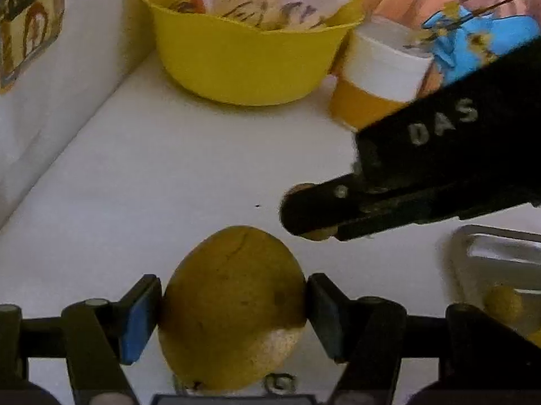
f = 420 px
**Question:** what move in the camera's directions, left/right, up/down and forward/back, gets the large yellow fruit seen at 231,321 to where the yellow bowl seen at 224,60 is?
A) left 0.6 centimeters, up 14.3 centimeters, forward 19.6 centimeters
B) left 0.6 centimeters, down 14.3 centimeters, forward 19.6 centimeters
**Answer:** A

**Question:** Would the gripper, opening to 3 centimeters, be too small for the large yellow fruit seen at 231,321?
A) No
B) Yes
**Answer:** B

